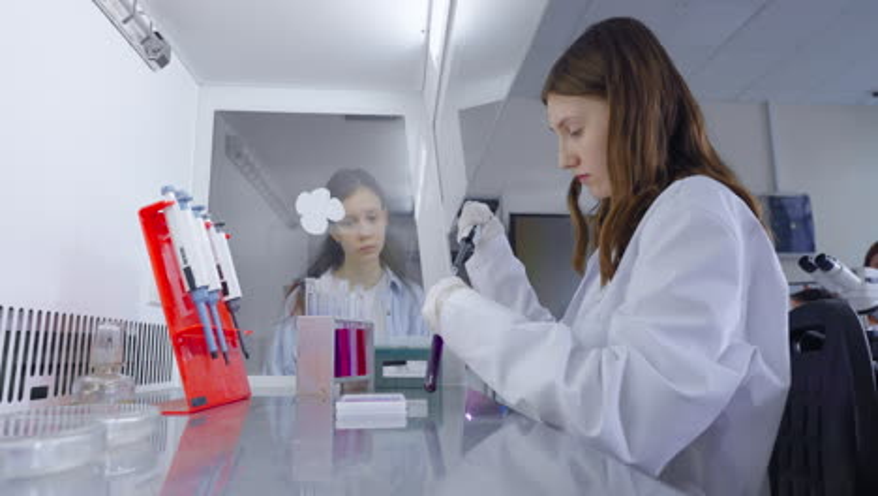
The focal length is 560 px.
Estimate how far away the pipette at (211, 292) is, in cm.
108.8
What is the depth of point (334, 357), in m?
1.261
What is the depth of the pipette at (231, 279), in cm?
123.6
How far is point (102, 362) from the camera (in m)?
1.103
